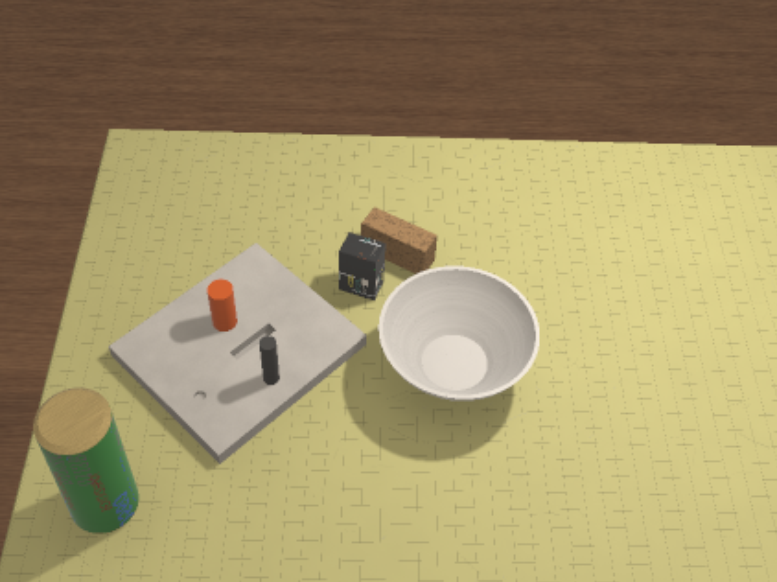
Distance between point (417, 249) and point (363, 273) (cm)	5.6
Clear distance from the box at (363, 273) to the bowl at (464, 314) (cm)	3.2
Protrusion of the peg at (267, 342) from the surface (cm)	5.3
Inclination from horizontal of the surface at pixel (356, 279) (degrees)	90
